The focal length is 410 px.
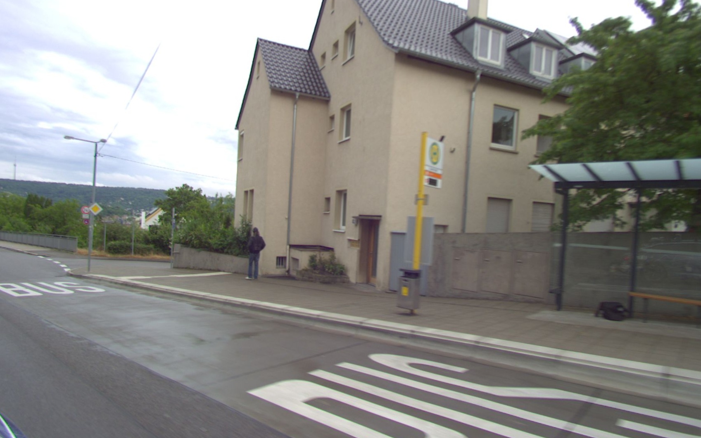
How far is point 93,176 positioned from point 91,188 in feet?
2.93

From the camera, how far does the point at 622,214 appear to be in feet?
29.1

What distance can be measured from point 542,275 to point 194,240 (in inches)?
656

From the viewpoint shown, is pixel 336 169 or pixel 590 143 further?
pixel 336 169

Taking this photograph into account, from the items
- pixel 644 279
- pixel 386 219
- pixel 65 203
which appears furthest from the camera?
pixel 65 203

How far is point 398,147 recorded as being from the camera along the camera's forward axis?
12.2m

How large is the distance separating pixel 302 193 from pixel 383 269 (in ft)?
18.4

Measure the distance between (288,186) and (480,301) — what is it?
8.82 m

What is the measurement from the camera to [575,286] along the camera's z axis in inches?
349

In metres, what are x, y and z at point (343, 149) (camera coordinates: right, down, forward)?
(-0.28, -2.46, 14.98)

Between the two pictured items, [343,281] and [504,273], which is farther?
[343,281]

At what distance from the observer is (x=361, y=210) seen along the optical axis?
13446 mm

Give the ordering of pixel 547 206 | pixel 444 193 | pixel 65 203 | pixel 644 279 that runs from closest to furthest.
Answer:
pixel 644 279 → pixel 444 193 → pixel 547 206 → pixel 65 203

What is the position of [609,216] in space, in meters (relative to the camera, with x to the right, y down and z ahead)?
(5.46, -0.05, 8.90)

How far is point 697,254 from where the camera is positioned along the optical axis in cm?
762

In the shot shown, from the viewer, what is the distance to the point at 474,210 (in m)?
13.5

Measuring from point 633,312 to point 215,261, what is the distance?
15292 millimetres

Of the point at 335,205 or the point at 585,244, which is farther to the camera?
the point at 335,205

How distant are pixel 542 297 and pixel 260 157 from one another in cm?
1159

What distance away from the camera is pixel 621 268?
836cm

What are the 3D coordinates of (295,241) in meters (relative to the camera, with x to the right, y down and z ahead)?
(-2.16, 0.87, 16.16)

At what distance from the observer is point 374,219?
12237 millimetres

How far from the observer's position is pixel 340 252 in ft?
48.5
